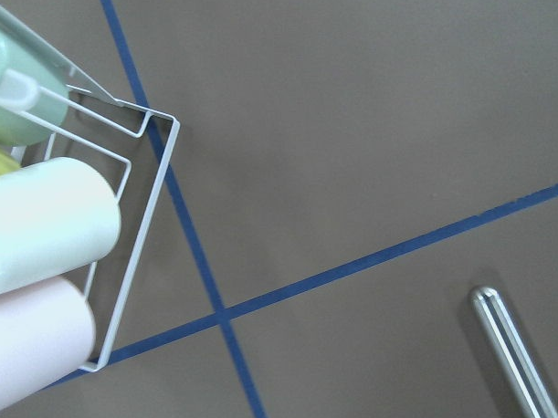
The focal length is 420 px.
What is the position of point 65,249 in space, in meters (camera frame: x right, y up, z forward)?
(-0.125, -0.024, 0.247)

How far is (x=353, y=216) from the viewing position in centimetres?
36.4

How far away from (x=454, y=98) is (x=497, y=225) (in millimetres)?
115

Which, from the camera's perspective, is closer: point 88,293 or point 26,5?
point 88,293

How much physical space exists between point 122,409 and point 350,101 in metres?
0.33

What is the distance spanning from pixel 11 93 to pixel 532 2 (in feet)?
1.37

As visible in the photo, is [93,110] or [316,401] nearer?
[316,401]

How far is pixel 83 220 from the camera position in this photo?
256 millimetres

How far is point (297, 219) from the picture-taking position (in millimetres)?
366

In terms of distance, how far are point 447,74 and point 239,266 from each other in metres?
0.25

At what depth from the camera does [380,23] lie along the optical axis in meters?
0.38

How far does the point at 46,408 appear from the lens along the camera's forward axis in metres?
0.36

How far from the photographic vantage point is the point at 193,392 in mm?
355

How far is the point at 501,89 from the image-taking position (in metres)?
0.37

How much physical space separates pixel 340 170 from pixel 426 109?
9.2 centimetres

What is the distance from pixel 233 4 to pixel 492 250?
0.31 m

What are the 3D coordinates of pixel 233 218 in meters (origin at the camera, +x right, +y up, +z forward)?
(-0.040, -0.008, 0.367)

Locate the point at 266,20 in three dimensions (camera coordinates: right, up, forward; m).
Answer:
(-0.012, 0.170, 0.382)

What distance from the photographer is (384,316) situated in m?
0.35

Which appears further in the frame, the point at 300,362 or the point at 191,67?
the point at 191,67

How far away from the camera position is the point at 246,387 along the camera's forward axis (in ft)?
1.16
